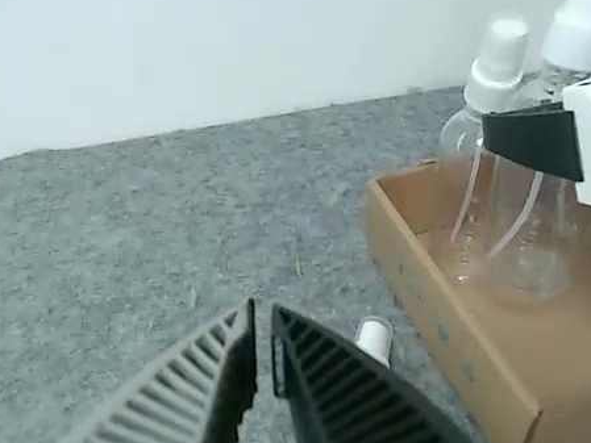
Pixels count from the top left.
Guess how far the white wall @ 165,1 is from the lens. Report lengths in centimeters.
around 39.9 cm
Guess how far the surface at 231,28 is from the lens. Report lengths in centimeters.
around 42.0 cm
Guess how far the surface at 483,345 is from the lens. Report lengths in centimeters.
around 23.0 cm
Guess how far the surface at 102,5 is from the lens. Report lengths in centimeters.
around 39.1 cm
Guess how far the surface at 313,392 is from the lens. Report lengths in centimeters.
around 10.0 cm
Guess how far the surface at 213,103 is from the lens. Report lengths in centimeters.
around 45.2 cm
